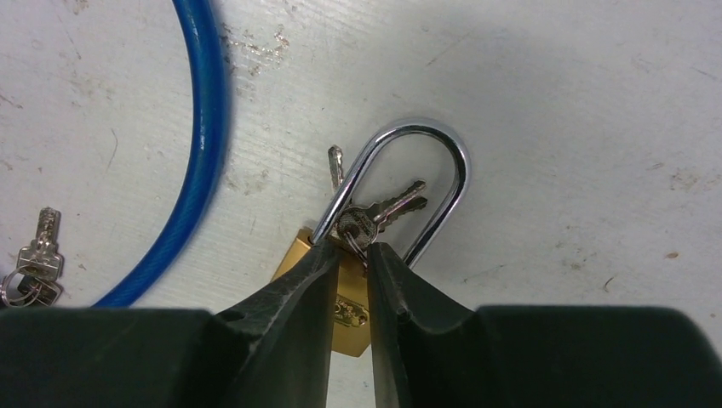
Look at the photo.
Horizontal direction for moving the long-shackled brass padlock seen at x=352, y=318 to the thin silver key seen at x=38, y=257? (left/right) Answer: left
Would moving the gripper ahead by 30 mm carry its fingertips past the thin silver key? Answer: yes
